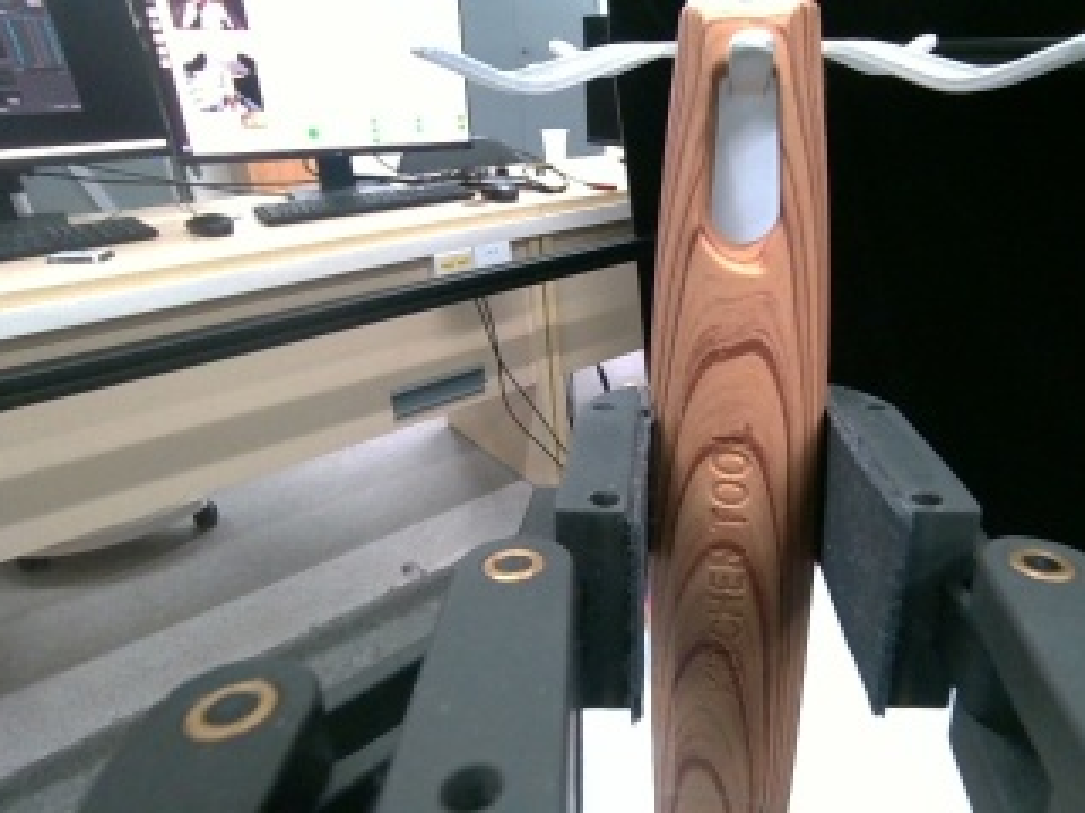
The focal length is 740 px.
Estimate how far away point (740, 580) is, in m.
0.095
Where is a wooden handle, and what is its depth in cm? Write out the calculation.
Location: (740, 296)
Edge pixels: (656, 406), (822, 406)
Apparent span = 822 - 656 = 166 px
Physical span ~ 2.1 cm
Distance = focal length * physical span / apparent span = 740 * 2.1 / 166 = 9.4 cm
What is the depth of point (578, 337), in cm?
174.3
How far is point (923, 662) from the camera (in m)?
0.078
